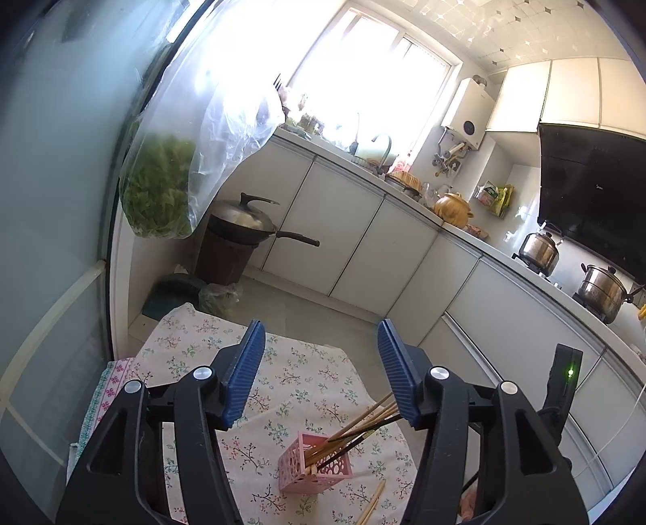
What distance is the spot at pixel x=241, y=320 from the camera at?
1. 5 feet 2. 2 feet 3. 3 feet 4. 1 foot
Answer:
3
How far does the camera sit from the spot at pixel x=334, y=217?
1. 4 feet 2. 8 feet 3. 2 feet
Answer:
1
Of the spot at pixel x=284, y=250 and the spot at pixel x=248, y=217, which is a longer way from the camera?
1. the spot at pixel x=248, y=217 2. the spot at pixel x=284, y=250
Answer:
2
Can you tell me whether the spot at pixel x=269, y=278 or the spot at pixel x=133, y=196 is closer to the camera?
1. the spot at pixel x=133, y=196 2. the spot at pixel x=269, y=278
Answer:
1
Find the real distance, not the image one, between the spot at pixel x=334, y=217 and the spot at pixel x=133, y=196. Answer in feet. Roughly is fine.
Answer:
4 feet
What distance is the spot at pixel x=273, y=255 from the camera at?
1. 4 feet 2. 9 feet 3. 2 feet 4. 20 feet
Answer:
1
